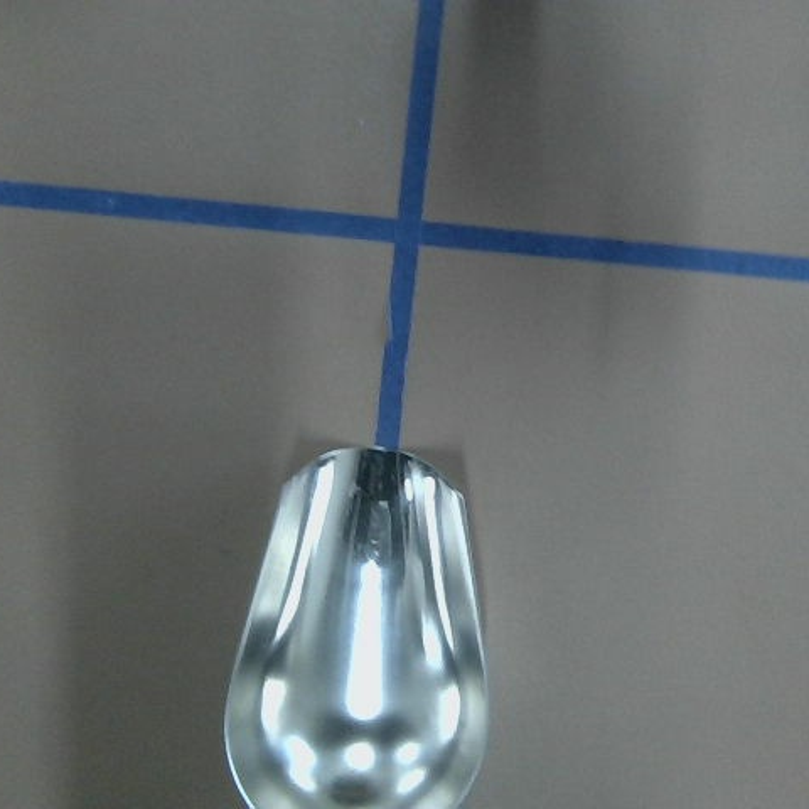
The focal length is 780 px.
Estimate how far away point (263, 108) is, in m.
0.31
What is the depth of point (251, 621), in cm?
30.0
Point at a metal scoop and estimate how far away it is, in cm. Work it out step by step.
Pixel: (358, 690)
Edges: (245, 628), (479, 628)
Size in the image = 479 - 245 = 234 px
Actual size ≈ 9.1 cm
Distance from the camera = focal length × actual size / size in the image = 780 × 9.1 / 234 = 30.3 cm
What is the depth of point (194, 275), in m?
0.31
